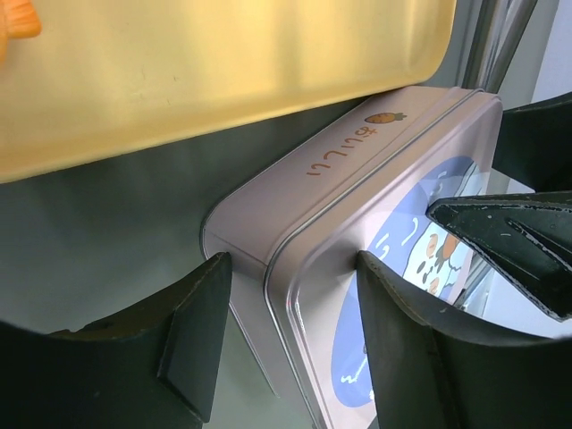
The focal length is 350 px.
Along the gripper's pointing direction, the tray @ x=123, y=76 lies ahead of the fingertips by 2.8 centimetres.
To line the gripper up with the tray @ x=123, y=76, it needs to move 5.7 centimetres left.
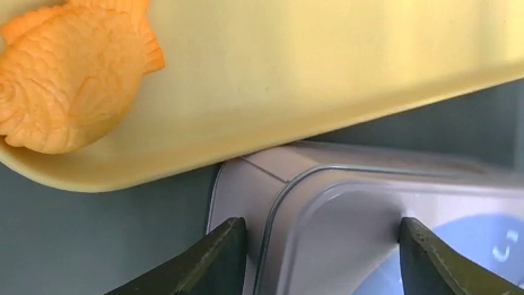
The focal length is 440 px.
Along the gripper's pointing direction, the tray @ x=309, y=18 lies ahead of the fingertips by 7.8 centimetres.
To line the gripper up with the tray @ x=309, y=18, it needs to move 0.6 centimetres left.
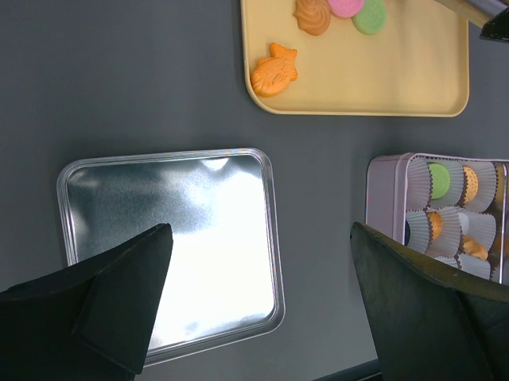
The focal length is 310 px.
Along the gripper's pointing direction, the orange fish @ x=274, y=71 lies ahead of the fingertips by 19.5 centimetres.
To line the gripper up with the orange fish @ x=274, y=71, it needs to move 1.2 centimetres right.
